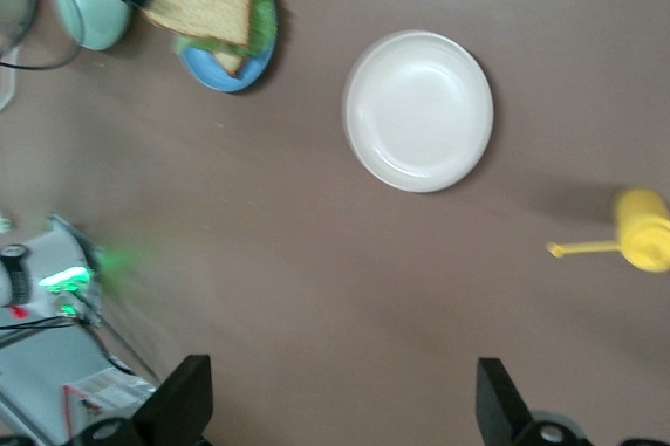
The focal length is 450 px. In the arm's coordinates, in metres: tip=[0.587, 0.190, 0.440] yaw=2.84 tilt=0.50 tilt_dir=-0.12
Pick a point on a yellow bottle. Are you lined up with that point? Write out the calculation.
Yellow bottle: at (651, 242)
Going straight down, the gripper lands at: (538, 185)
Gap right in the image ≈ 0.114 m
Gap up in the image ≈ -0.020 m
Image right, in the arm's axes = (cos(yaw), sin(yaw)) = (cos(2.84), sin(2.84)) = (-0.955, 0.297)
Image up, in the arm's axes = (-sin(yaw), cos(yaw)) = (-0.297, -0.955)
Move = gap right × image right + gap up × image up = 0.114 × (-0.955, 0.297) + (-0.020) × (-0.297, -0.955) = (-0.103, 0.053) m
Target = tip + move = (0.587, 0.190) + (-0.103, 0.053) = (0.484, 0.243) m
Length of the move = √((-0.103)² + 0.053²) = 0.116 m
Lined up (within 0.02 m)? 0.116 ≥ 0.02, so no
